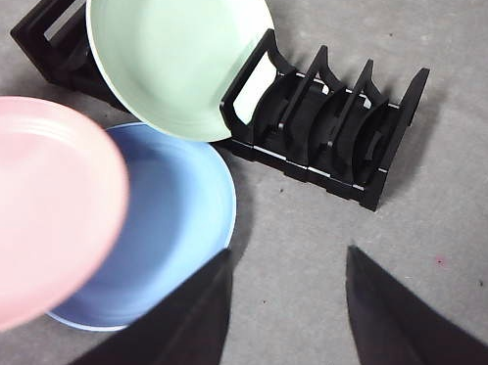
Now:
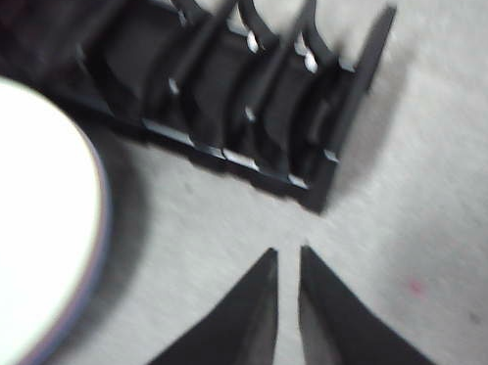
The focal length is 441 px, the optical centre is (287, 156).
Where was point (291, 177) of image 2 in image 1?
[354, 183]
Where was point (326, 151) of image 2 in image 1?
[378, 166]
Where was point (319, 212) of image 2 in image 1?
[373, 209]
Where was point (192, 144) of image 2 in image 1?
[286, 160]
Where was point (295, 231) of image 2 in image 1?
[355, 221]
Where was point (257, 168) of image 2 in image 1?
[329, 176]
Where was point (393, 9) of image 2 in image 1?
[427, 69]
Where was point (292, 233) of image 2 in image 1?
[353, 222]
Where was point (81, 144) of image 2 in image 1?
[217, 159]
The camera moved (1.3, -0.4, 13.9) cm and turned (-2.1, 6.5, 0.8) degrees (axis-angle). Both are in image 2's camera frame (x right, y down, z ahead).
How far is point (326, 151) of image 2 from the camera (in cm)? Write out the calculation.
In image 1: (378, 166)
Lens distortion: small
Without the rotation = (378, 166) rotated by (2.1, -6.5, -0.8) degrees = (327, 149)
Shift in y = 149 - 151 = -2 px, too small to triangulate
Depth by eye ≈ 22.9 cm
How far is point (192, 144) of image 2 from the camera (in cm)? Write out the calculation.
In image 1: (286, 160)
Lens distortion: small
Without the rotation = (286, 160) rotated by (2.1, -6.5, -0.8) degrees = (236, 144)
Shift in x = 236 - 192 = 44 px
Pixels from centre = 236 - 287 = -51 px
Depth = (focal length * move right - pixels from centre * move ahead) / shift = (441 * 1.3 - (-51) * 13.9) / 44 = (573.3 - (-708.9)) / 44 = 1282.2 / 44 = 29.1 cm
